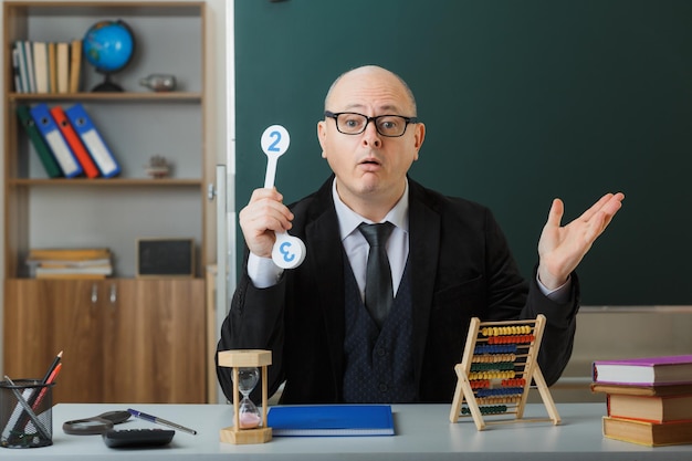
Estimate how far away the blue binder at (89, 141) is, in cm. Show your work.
Endpoints: (72, 105), (114, 176)
Actual size ≈ 43.5 cm
Size in pixels = sqrt((114 - 72)^2 + (176 - 105)^2) = 82 px
Focal length ≈ 940 px
Depth = focal length * actual size / size in pixels = 940 * 43.5 / 82 = 498.7 cm
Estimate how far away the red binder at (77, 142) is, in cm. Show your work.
Endpoints: (54, 106), (95, 178)
Actual size ≈ 43.3 cm
Size in pixels = sqrt((95 - 54)^2 + (178 - 106)^2) = 83 px
Depth = focal length * actual size / size in pixels = 940 * 43.3 / 83 = 490.4 cm
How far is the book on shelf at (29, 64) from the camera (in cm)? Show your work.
Endpoints: (26, 41), (32, 92)
Actual size ≈ 27.0 cm
Size in pixels = sqrt((32 - 26)^2 + (92 - 41)^2) = 51 px
Depth = focal length * actual size / size in pixels = 940 * 27.0 / 51 = 497.6 cm
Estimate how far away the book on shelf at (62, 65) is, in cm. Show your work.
Endpoints: (63, 42), (63, 93)
Actual size ≈ 26.5 cm
Size in pixels = 93 - 42 = 51 px
Depth = focal length * actual size / size in pixels = 940 * 26.5 / 51 = 488.4 cm
